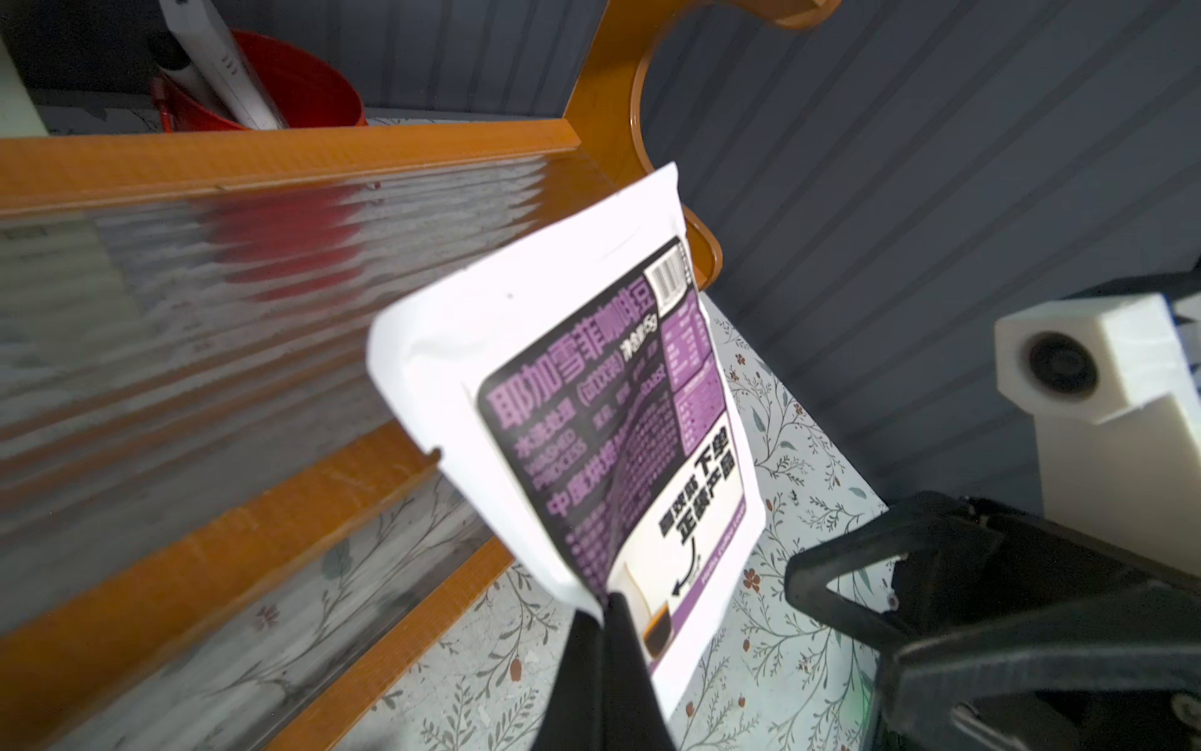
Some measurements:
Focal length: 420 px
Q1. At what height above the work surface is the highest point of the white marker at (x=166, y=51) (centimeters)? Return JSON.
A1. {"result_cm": 13.2}

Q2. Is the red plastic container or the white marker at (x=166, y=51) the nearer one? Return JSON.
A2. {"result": "white marker"}

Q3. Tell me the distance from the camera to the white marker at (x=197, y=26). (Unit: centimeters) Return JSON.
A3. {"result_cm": 19.4}

